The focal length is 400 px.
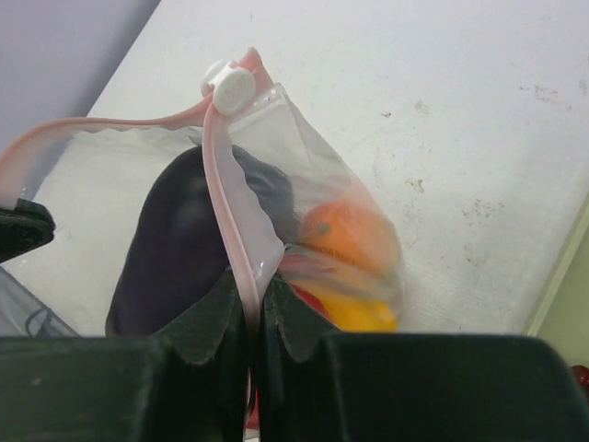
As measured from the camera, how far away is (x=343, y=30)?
1.751 ft

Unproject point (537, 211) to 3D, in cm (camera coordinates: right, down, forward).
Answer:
(23.4, -0.9, 40.3)

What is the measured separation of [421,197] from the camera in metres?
0.437

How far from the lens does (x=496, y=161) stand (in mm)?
428

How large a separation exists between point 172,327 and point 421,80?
1.554 ft

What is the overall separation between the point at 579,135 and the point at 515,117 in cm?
5.9

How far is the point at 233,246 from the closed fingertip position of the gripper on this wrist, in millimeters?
34

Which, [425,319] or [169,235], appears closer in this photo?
[169,235]

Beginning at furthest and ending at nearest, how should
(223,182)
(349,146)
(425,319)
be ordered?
(349,146) > (425,319) > (223,182)

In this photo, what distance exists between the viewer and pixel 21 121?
21.86 inches

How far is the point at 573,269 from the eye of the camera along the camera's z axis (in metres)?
0.379

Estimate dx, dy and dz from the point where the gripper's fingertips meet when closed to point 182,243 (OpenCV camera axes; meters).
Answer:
(-0.039, -0.007, 0.045)

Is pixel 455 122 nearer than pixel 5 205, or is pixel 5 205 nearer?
pixel 5 205

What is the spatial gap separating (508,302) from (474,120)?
196 millimetres

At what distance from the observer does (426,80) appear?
0.479 metres

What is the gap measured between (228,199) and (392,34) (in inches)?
18.66

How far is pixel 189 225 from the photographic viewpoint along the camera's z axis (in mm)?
193

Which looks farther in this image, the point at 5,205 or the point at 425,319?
the point at 425,319

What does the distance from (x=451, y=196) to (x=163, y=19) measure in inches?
20.98

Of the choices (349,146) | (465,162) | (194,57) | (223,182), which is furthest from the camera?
(194,57)

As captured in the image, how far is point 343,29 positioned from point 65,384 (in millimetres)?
577

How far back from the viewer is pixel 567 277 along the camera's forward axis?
379 millimetres

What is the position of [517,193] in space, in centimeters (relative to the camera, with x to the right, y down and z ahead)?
(22.0, -2.7, 41.3)

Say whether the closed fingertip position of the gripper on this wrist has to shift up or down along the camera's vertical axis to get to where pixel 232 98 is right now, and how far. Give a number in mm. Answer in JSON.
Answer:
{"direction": "up", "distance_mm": 58}

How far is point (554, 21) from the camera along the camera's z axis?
46.0cm

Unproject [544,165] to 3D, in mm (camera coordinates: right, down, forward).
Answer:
(247, -55, 415)

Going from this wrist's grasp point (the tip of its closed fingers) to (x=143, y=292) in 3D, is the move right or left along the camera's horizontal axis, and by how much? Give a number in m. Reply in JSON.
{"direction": "left", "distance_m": 0.062}
